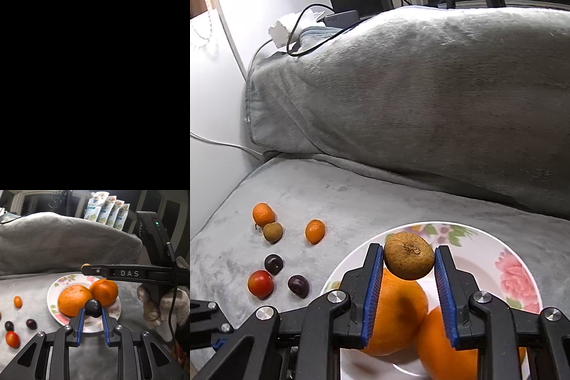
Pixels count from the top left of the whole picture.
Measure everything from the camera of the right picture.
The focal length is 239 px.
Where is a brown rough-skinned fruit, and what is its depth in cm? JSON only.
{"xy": [409, 260], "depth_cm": 11.3}
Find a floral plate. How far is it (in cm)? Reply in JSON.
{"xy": [517, 268], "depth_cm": 16.5}
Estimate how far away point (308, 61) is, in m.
0.251
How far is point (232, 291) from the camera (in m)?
0.234
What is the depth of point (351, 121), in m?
0.278
